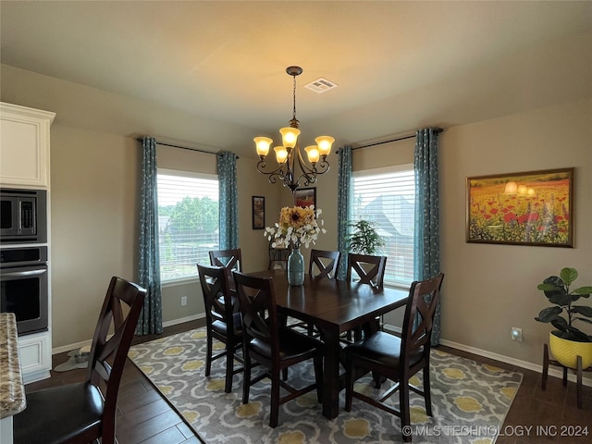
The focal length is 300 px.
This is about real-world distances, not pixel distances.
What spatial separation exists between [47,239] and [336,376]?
9.34 feet

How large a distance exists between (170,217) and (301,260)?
231 cm

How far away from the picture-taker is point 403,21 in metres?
2.17

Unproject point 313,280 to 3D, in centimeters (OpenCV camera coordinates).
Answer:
(18, 63, 318)

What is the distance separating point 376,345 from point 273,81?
2725mm

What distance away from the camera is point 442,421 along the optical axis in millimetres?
2164

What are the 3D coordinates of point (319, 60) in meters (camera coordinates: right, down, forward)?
(0.22, -1.48, 2.71)

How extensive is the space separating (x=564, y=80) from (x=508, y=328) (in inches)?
94.9

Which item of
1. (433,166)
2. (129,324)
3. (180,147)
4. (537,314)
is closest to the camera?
(129,324)

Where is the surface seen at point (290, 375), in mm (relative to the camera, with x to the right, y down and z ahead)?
(-49, 1473, 2840)

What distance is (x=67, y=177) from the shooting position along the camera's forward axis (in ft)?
11.0

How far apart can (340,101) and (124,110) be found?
261 centimetres

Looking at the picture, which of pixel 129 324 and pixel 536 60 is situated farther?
pixel 536 60

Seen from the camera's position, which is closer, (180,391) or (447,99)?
(180,391)

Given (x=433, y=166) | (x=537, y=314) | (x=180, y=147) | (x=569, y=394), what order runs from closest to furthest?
1. (x=569, y=394)
2. (x=537, y=314)
3. (x=433, y=166)
4. (x=180, y=147)

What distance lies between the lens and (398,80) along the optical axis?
3.08m

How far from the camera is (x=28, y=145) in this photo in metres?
2.67

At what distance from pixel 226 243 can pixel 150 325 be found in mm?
1509

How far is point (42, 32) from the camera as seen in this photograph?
2.31 m

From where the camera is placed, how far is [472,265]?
334 cm

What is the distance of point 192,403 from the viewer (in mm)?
2391

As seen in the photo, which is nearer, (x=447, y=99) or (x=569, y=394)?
(x=569, y=394)

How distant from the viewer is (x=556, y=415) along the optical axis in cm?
220
